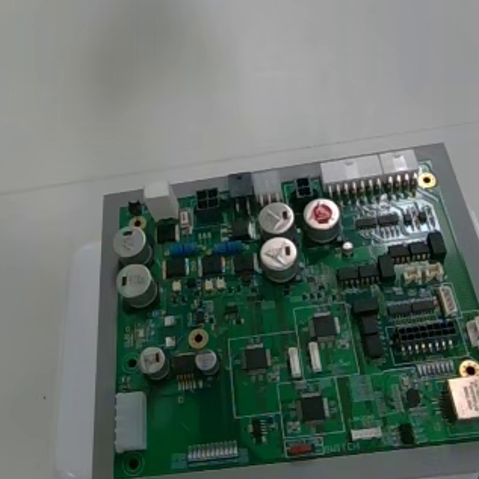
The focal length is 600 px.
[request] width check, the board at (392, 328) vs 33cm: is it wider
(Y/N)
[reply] N.
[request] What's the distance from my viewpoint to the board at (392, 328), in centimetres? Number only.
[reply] 27.2
